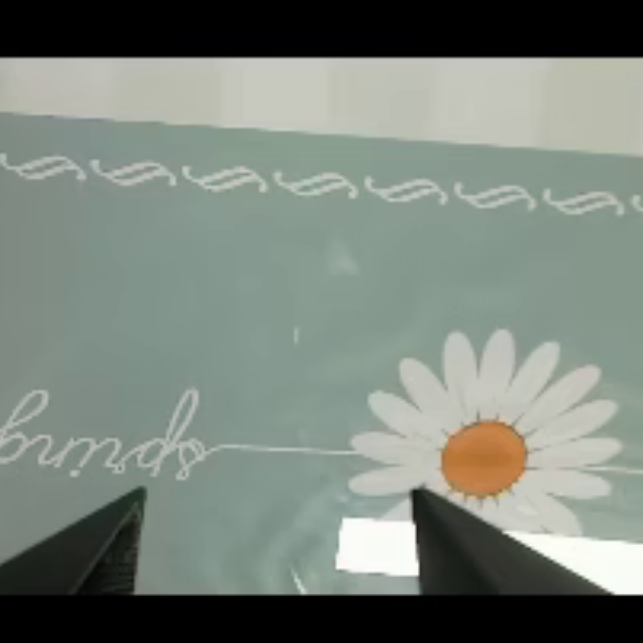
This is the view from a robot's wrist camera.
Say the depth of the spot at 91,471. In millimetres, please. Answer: 326 millimetres
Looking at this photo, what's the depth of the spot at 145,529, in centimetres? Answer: 33.7 centimetres
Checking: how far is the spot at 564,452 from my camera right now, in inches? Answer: 13.3 inches
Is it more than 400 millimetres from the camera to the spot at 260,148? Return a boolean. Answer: False
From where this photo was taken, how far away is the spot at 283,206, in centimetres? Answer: 29.7 centimetres
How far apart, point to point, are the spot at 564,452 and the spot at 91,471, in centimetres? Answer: 21.6 centimetres
